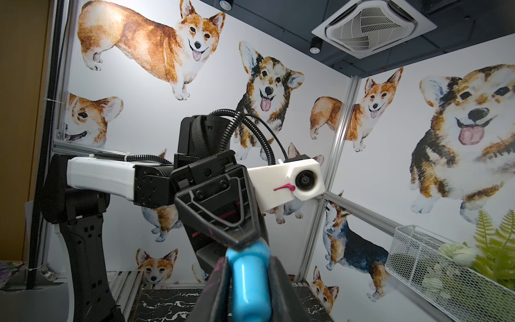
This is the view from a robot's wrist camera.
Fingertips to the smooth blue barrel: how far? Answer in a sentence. The smooth blue barrel is located 1.6 cm from the end effector's fingertips.
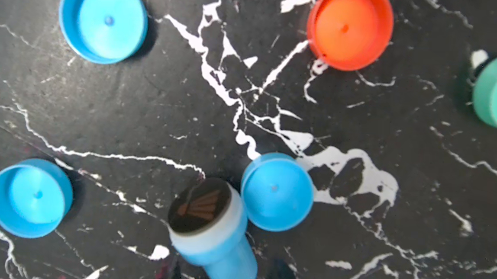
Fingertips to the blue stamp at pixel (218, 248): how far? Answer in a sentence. The blue stamp at pixel (218, 248) is located 1.5 cm from the end effector's fingertips.
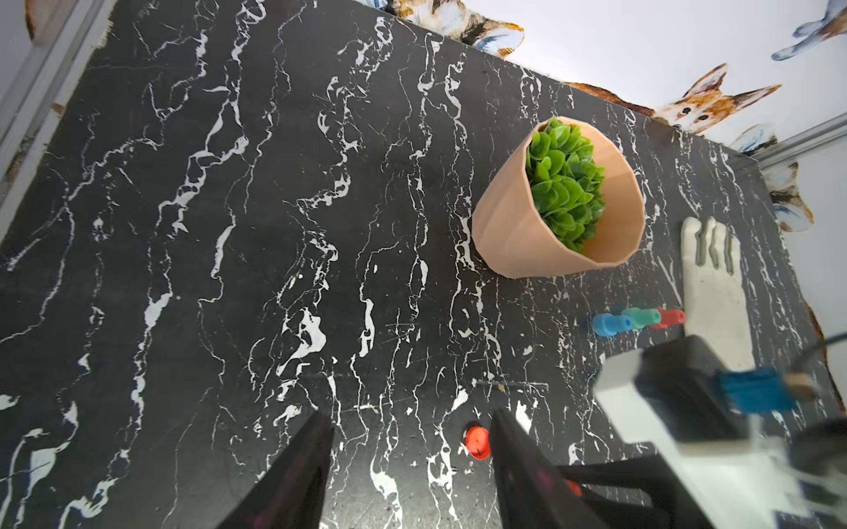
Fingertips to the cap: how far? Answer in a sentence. The cap is located 23.6 cm from the end effector's fingertips.
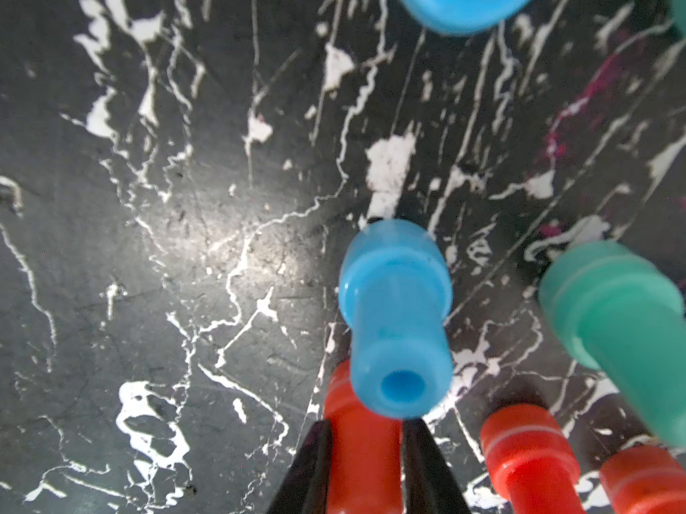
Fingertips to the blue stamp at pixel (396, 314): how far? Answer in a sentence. The blue stamp at pixel (396, 314) is located 5.3 cm from the end effector's fingertips.
